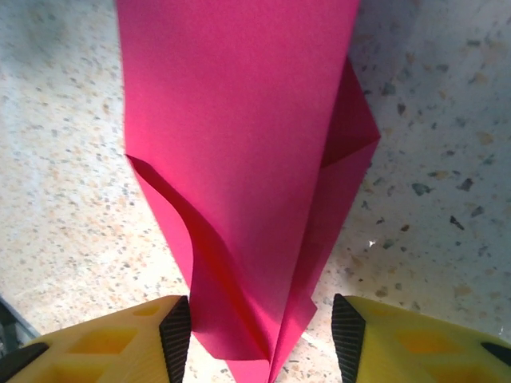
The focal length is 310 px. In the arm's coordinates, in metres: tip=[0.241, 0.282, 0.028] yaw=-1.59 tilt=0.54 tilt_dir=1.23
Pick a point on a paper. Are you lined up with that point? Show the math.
Paper: pixel (249, 177)
Spot straight below the gripper: (265, 306)
Gap right in the image ≈ -0.003 m
Gap up in the image ≈ 0.041 m
Image right, in the arm's axes = (cos(yaw), sin(yaw)) = (cos(-1.59), sin(-1.59)) = (-0.019, -1.000)
Image up, in the arm's axes = (-sin(yaw), cos(yaw)) = (1.000, -0.019)
Move = gap right × image right + gap up × image up = -0.003 × (-0.019, -1.000) + 0.041 × (1.000, -0.019) = (0.041, 0.002) m
Target = tip + move = (0.241, 0.282) + (0.041, 0.002) = (0.282, 0.284) m
Distance to move = √(0.041² + 0.002²) = 0.041 m
Lined up (within 0.02 m)? 0.041 ≥ 0.02, so no
